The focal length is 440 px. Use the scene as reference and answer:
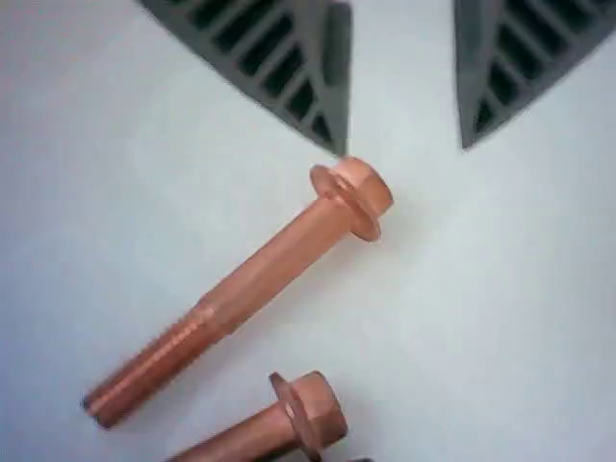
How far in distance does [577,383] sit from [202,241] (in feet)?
0.713

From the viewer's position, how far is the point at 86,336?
0.242 m

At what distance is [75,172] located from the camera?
0.205 meters

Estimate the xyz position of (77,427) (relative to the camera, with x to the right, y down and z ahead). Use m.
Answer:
(-0.134, 0.124, 0.268)

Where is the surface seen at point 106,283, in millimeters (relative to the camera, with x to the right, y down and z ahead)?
(-99, 30, 228)

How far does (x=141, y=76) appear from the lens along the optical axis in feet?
0.622

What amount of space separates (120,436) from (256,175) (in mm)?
189

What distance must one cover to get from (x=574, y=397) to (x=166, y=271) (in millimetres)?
234

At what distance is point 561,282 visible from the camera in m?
0.217

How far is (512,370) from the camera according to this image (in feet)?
0.782

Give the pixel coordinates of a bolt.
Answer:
[251, 290]

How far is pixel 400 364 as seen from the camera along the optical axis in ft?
0.787

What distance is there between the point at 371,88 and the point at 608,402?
8.69 inches

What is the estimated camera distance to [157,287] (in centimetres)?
22.8

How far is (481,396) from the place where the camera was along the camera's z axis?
0.246 meters
